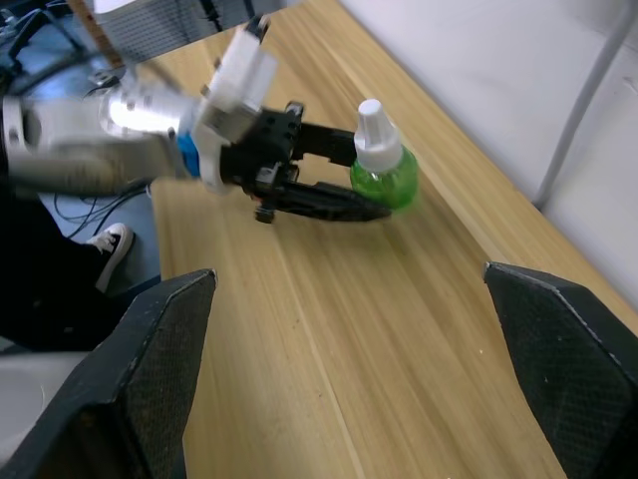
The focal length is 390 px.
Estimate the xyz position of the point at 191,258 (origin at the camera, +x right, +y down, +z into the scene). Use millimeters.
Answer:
(-105, 14, 318)

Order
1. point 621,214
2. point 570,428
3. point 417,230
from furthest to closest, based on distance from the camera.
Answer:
point 417,230, point 621,214, point 570,428

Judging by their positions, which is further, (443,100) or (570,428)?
(443,100)

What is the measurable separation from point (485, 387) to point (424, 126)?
0.773ft

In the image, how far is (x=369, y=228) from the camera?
30.5 cm

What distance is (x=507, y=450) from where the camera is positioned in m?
0.210

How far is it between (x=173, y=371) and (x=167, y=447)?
0.043ft

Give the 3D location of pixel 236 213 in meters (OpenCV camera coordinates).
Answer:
(-0.072, -0.025, 0.337)

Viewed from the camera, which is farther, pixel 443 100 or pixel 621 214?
pixel 443 100

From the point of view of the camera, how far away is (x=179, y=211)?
35.2 cm

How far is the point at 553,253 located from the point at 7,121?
0.369 metres

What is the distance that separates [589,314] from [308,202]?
7.93 inches

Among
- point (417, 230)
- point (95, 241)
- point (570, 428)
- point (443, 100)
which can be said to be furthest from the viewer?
point (95, 241)

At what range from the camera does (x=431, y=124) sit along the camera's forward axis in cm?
36.3

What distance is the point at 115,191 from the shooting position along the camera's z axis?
274 mm

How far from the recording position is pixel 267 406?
0.796 ft

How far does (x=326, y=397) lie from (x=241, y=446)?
0.058m

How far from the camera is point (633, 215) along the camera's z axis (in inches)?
8.96

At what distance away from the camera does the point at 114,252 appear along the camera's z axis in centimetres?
121.4

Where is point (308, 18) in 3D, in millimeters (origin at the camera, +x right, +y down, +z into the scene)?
(-15, -304, 523)

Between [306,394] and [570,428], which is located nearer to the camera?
[570,428]

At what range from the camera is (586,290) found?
75mm
